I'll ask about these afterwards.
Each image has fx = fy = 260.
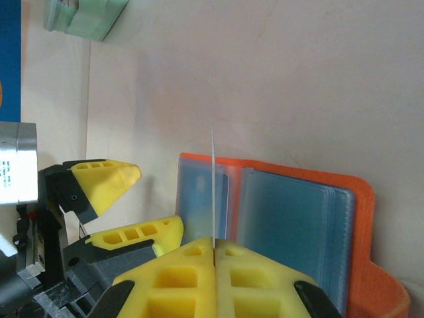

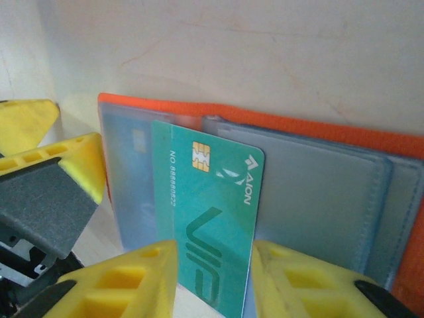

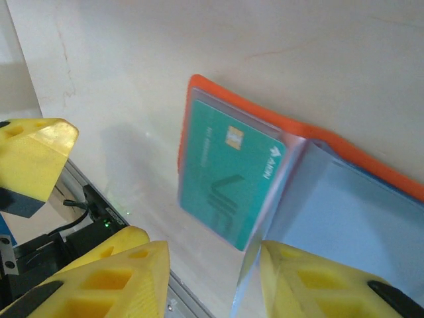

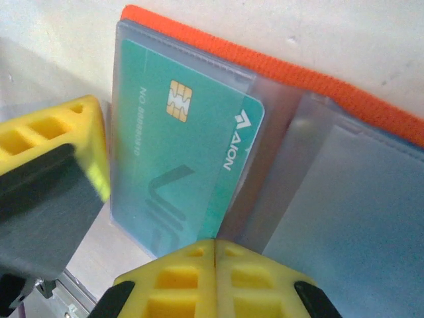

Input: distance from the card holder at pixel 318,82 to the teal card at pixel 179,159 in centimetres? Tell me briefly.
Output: It comes to 5.0 centimetres.
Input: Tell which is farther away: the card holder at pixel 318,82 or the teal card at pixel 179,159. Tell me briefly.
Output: The teal card, by depth.
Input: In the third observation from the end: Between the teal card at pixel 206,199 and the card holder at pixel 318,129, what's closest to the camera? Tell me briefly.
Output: The card holder is closest.
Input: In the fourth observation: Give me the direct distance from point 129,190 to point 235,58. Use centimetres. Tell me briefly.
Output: The distance is about 7.5 centimetres.
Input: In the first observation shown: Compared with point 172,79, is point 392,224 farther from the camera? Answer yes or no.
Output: no
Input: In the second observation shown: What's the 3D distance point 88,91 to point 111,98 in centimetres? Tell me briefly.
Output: Roughly 4.1 centimetres in a straight line.
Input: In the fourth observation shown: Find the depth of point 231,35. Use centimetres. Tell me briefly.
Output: Looks like 7.3 centimetres.
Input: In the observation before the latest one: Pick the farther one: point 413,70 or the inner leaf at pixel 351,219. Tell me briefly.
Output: It's the inner leaf at pixel 351,219.
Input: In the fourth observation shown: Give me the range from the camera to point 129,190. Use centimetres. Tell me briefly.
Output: Somewhere near 11.6 centimetres.
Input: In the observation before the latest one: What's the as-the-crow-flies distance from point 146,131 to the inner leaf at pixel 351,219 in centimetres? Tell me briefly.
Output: Looks like 16.8 centimetres.
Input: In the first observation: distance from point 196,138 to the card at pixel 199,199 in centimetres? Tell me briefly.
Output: Somewhere around 5.6 centimetres.
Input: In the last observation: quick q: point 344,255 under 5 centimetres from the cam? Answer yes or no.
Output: no
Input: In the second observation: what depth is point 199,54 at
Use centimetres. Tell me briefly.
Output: Around 10.3 centimetres.
